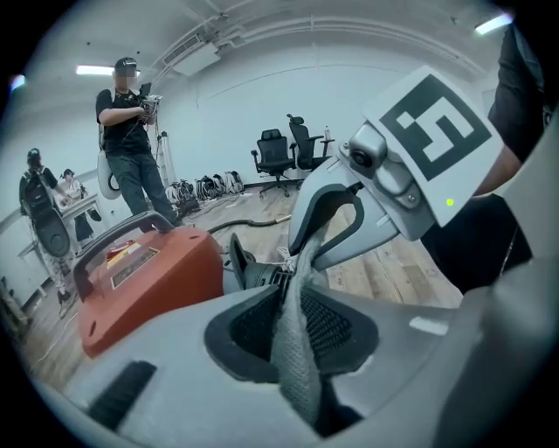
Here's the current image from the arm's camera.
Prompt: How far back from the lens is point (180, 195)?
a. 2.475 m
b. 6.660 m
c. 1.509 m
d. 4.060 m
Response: a

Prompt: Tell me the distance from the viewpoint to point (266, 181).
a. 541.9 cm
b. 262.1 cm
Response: b

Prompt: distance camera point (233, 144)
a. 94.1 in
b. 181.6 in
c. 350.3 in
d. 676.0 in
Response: a

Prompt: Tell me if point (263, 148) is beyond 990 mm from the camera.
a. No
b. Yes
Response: b

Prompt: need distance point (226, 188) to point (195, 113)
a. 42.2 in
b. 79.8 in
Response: b

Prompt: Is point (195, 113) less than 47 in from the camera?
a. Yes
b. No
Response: b

